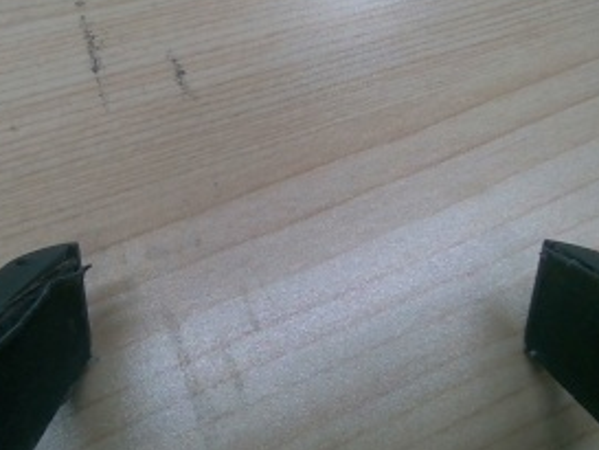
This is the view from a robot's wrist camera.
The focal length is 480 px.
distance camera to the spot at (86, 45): 13 centimeters
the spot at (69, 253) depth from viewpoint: 8 centimeters
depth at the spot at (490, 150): 12 centimeters
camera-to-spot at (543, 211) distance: 12 centimeters
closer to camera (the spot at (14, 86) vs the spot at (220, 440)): the spot at (220, 440)
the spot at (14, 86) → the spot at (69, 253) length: 7 centimeters
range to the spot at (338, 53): 13 centimeters
